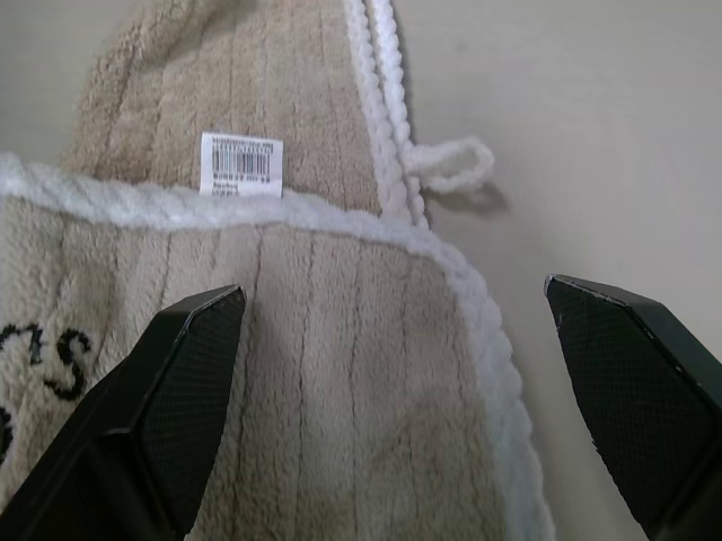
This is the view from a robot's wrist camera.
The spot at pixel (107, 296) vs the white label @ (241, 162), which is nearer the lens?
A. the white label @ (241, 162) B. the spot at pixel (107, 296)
B
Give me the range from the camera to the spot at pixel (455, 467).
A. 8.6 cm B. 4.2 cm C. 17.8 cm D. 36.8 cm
A
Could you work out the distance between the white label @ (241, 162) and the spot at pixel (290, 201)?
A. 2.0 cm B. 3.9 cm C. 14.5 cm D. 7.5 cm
A
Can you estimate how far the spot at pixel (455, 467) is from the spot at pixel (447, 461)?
0.2 cm
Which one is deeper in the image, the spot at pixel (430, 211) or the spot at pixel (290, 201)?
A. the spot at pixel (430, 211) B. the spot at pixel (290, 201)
A
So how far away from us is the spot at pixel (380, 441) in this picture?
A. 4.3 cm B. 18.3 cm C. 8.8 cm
C
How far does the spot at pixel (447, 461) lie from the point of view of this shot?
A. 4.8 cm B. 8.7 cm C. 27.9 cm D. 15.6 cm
B
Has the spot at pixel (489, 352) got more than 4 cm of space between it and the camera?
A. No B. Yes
B
